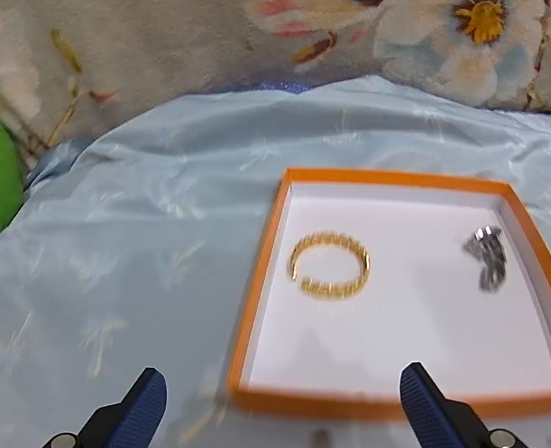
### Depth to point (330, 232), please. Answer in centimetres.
27.2 cm

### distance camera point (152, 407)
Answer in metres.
0.093 m

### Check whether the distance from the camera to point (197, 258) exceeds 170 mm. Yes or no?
yes

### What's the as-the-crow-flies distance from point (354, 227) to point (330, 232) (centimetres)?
2.6 cm

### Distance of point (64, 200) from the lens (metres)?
0.334 m

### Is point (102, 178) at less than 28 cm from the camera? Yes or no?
no

